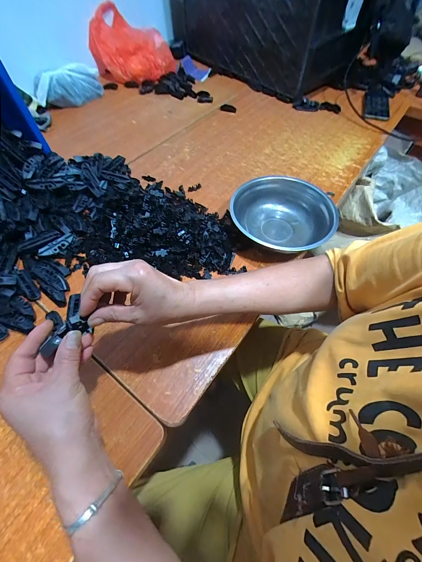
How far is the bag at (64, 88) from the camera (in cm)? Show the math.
Endpoints: (33, 95), (99, 76)
Physical size ≈ 22.0 cm
Apparent size = √((99 − 33)² + (95 − 76)²) = 69 px
Focal length ≈ 250 px
Depth = focal length × physical size / apparent size = 250 × 22.0 / 69 = 79.7 cm
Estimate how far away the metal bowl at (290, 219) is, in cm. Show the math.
Endpoints: (230, 214), (339, 215)
Physical size ≈ 22.3 cm
Apparent size = √((339 − 230)² + (215 − 214)²) = 109 px
Depth = focal length × physical size / apparent size = 250 × 22.3 / 109 = 51.1 cm
